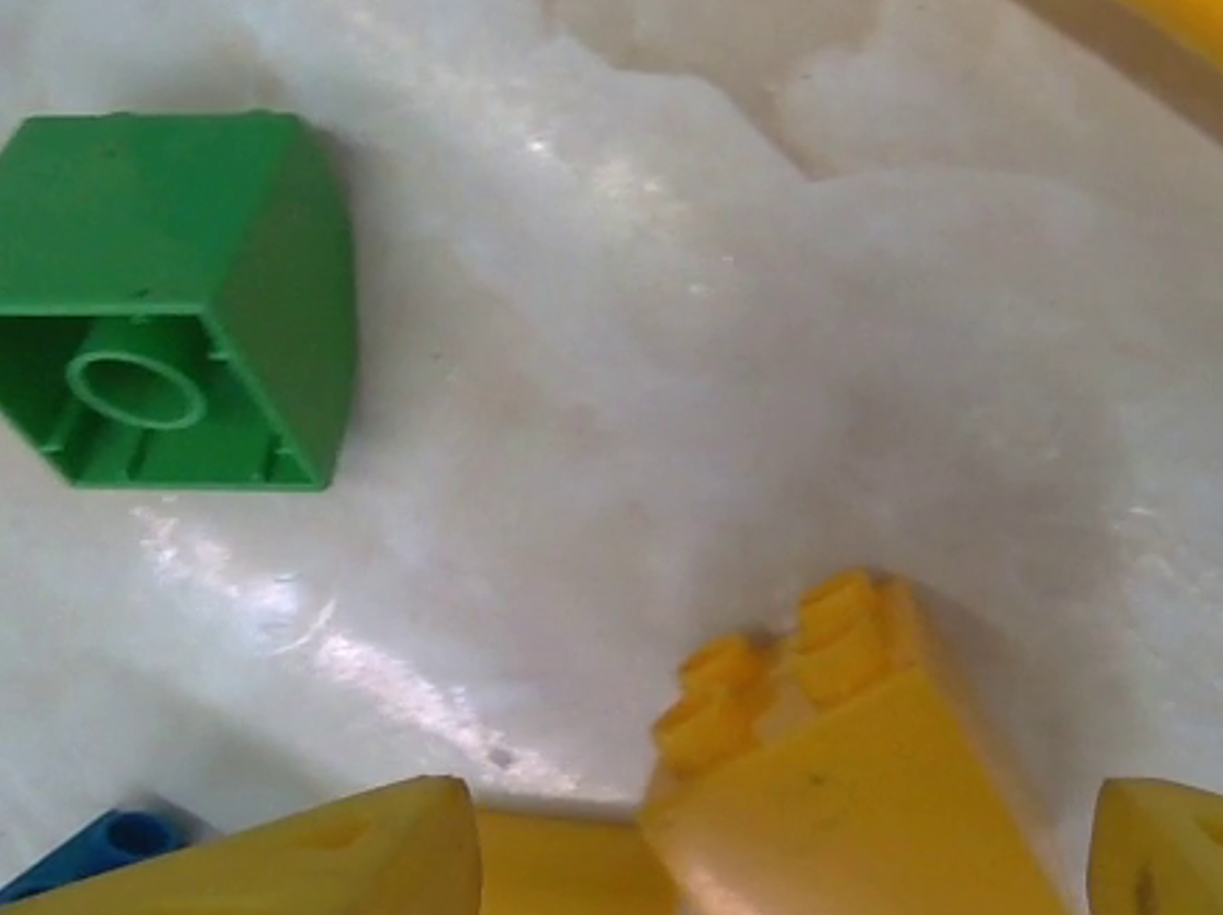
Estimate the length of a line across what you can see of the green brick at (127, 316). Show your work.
Physical size ~ 4.1 cm
Opposite edges: (127, 116), (127, 485)
Size in pixels = 485 - 116 = 369 px
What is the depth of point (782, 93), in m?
0.126
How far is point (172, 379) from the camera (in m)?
0.114
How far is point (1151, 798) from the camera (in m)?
0.084
